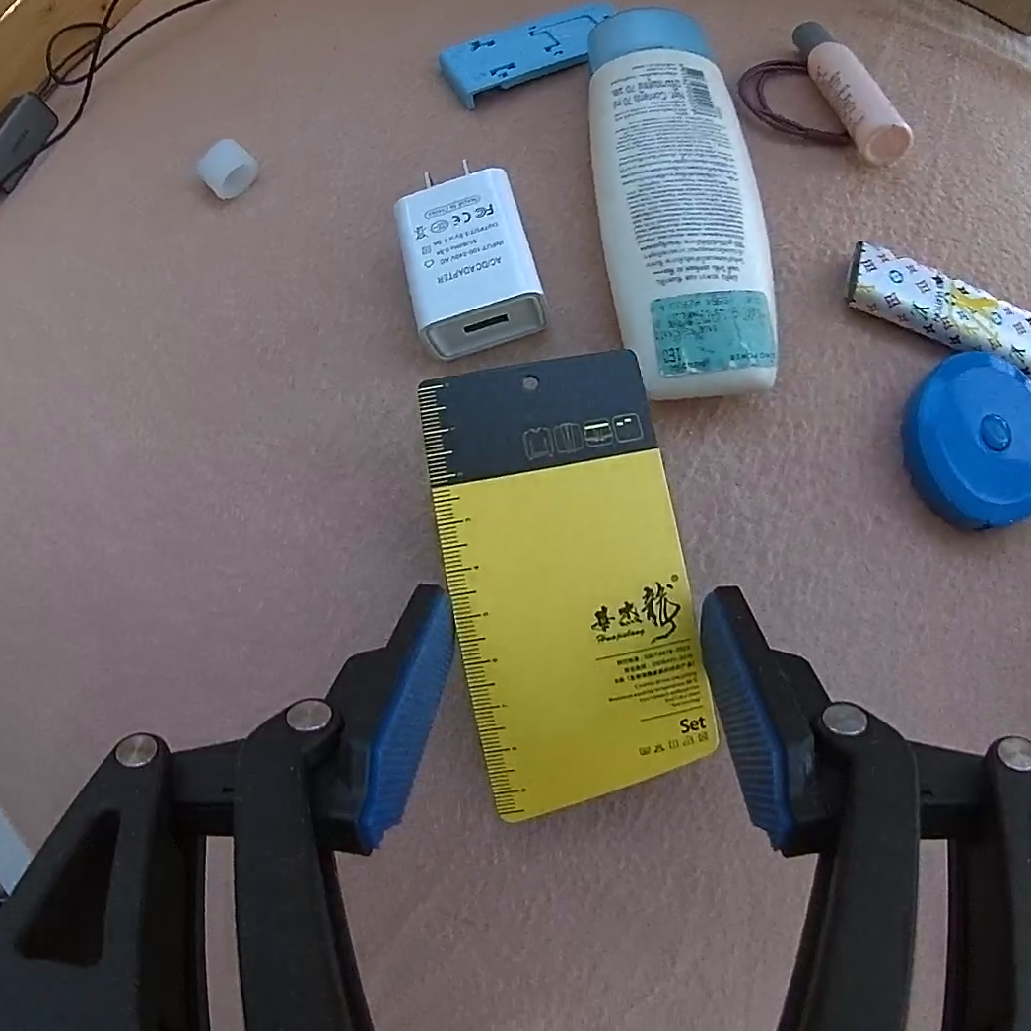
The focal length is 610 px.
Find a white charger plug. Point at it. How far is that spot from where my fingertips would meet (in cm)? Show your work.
Where the fingertips would meet: at (579, 611), depth ≈ 12.9 cm
White charger plug: at (475, 287), depth ≈ 17.3 cm
Forward = object depth − fingertip depth = 17.3 − 12.9 = 4.4 cm
Right of the fingertips ≈ -3.0 cm
Down from the fingertips ≈ -8.3 cm
Total distance = √(forward² + right² + down²) = √(4.4² + (-3.0)² + (-8.3)²) = 9.9 cm
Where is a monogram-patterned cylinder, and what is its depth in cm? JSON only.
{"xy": [903, 292], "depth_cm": 17.0}
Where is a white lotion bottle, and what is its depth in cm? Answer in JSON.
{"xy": [683, 230], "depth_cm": 16.5}
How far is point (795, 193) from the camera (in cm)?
20.2
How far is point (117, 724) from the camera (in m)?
0.167
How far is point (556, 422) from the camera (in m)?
0.127
